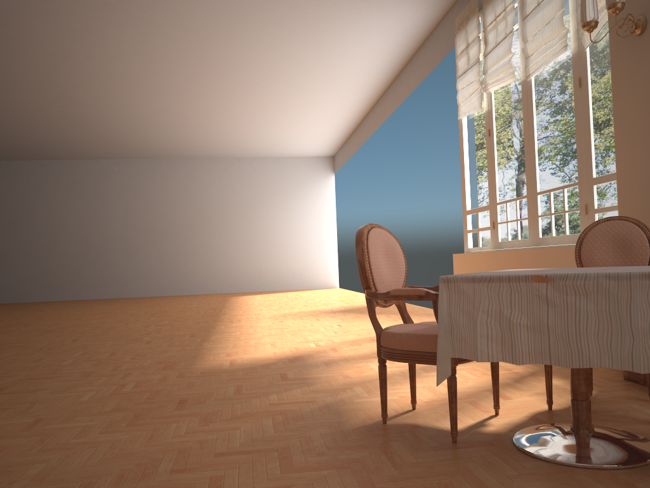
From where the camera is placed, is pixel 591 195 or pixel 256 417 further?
pixel 591 195

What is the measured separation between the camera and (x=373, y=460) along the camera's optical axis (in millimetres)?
2106

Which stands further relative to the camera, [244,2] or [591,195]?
[244,2]

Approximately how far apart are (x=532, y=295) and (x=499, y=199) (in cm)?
421

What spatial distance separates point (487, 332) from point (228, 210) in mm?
15115

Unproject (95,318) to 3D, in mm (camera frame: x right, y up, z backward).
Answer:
(-3752, -1107, -9203)

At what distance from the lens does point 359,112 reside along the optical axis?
1226 centimetres

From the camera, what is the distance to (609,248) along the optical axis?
2918 mm

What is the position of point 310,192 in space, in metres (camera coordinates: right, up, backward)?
(-0.45, 1.75, -16.98)

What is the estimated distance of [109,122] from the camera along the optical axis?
12224 mm

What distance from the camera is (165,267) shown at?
16.3 metres

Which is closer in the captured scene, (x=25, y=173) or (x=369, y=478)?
(x=369, y=478)

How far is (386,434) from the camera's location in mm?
2416

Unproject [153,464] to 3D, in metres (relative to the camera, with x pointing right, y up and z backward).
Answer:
(-0.66, -0.82, -2.15)

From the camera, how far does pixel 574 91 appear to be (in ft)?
14.8

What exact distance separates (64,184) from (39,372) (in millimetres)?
13157

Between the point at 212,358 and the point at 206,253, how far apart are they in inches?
478

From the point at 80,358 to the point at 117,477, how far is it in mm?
3248

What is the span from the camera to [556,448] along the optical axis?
2.07m

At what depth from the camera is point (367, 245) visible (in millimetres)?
2676

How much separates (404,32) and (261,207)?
30.9ft

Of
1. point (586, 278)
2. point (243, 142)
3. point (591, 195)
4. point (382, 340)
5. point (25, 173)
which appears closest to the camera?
point (586, 278)

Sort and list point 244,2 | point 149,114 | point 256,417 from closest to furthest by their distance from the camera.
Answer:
point 256,417
point 244,2
point 149,114
